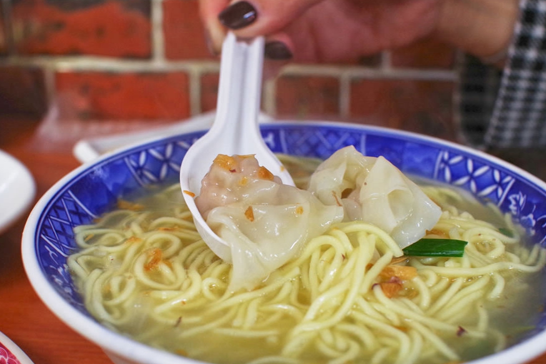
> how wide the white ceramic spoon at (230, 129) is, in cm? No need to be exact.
4 cm.
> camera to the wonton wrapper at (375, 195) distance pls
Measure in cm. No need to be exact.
28 cm.
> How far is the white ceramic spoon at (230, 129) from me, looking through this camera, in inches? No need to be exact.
13 in.
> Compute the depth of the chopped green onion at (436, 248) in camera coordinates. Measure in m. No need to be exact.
0.28 m.
